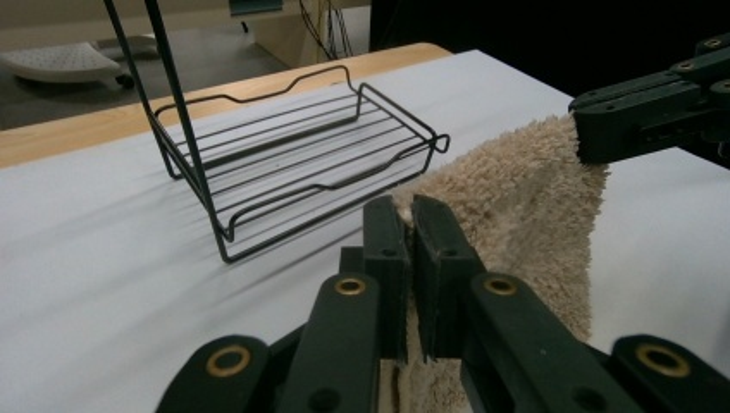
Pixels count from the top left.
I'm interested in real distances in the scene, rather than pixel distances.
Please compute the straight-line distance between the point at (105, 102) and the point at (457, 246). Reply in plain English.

Around 174.8 centimetres.

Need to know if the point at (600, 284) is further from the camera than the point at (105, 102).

No.

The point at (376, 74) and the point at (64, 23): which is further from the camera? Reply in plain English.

I'd go with the point at (64, 23).

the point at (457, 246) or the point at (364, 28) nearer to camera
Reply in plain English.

The point at (457, 246) is the nearer one.

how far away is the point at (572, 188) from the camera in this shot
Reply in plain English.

That's 14.9 centimetres.

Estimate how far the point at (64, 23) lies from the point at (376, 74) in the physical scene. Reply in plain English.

About 109.6 centimetres apart.

